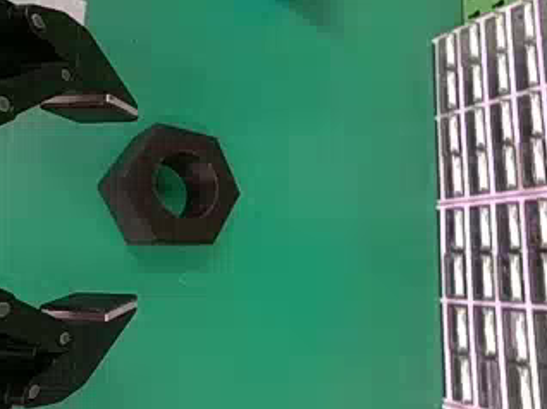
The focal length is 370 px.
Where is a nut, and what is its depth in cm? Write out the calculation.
Position in the image: (133, 205)
Opposite edges: (98, 184), (236, 184)
Apparent span = 236 - 98 = 138 px
True span: about 10.0 cm
Distance = focal length * true span / apparent span = 370 * 10.0 / 138 = 26.8 cm
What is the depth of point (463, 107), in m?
0.654
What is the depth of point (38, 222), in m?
0.253
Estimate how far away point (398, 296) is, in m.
0.552
